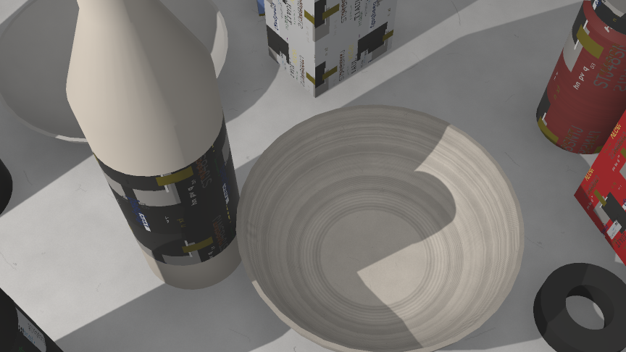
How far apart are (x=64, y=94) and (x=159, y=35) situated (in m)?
0.303

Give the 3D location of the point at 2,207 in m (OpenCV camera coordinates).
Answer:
(-0.238, 0.024, 0.519)

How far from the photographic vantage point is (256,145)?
0.553 metres

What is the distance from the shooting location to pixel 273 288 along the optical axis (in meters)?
0.450

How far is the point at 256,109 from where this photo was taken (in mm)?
573

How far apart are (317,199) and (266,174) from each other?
0.052m

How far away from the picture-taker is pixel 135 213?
400 mm

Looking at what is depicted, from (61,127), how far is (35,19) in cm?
11.4

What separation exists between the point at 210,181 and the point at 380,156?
0.169 m

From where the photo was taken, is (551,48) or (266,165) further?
(551,48)

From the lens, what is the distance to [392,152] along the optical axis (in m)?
0.513

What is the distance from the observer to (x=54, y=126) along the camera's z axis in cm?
54.1

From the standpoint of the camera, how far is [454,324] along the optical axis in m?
0.437

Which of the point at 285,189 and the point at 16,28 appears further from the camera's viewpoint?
the point at 16,28

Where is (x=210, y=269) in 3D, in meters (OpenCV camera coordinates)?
(-0.071, 0.065, 0.466)

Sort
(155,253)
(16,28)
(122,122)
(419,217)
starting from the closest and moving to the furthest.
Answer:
(122,122)
(155,253)
(419,217)
(16,28)

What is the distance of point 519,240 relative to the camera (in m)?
0.433
